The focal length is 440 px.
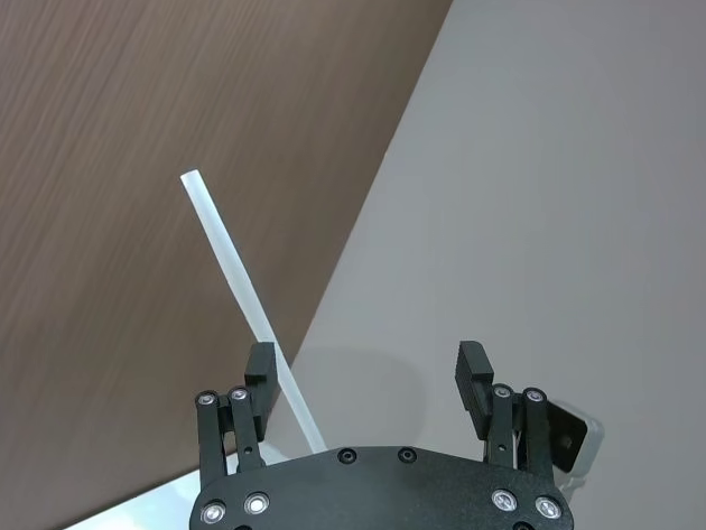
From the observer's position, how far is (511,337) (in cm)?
70.9

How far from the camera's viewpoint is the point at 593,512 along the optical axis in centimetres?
63.2

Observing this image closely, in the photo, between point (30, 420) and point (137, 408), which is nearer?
point (30, 420)

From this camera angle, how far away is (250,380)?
164mm

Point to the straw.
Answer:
(234, 275)

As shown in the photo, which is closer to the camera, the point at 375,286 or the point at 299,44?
the point at 299,44

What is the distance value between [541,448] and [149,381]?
45.4 cm

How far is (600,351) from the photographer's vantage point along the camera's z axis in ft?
2.15

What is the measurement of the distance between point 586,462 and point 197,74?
43.6cm

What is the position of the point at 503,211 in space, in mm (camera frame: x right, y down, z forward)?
(252, -90, 739)

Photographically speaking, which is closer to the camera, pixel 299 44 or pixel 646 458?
pixel 299 44

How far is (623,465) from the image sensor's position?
0.62 m

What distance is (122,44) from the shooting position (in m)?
0.31

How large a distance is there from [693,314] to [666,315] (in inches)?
1.25

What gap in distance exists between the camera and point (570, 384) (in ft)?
2.18

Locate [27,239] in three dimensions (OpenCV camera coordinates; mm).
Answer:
(-230, -18, 307)

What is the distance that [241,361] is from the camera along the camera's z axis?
654 mm

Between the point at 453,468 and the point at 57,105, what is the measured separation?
1.068 feet
